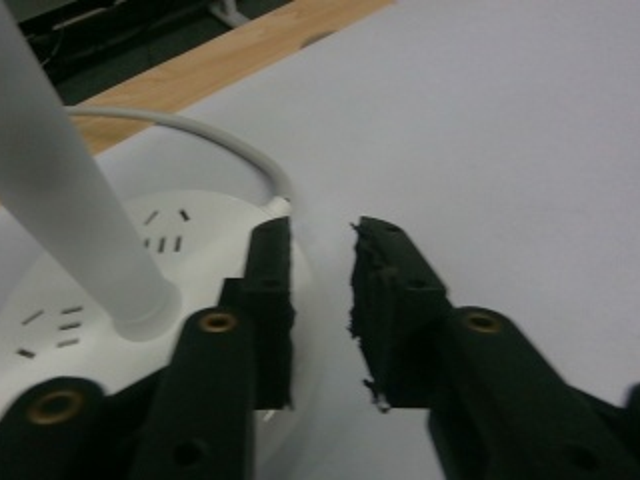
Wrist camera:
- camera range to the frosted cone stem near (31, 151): 8 cm.
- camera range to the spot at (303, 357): 14 cm.
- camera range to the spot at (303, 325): 15 cm.
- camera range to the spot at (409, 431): 15 cm.
